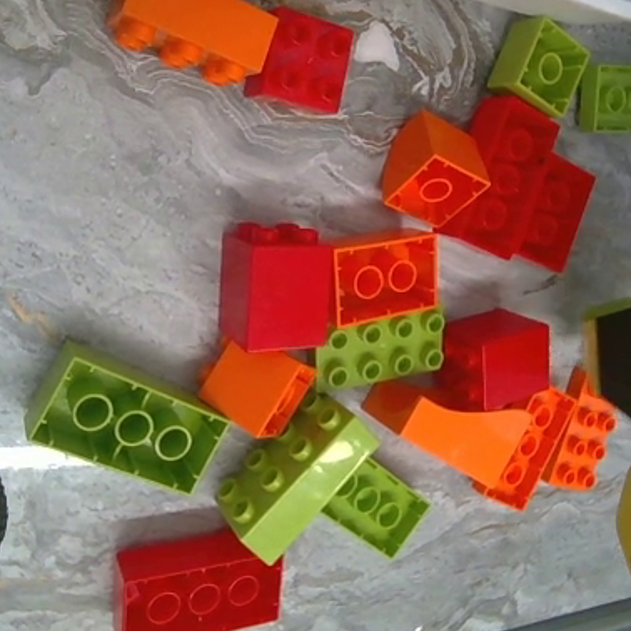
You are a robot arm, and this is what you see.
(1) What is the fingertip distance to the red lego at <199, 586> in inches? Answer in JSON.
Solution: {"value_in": 7.3}
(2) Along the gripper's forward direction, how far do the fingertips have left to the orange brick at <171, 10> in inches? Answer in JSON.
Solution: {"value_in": 5.6}
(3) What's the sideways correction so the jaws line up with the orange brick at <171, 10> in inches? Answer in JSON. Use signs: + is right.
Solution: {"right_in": -1.6}
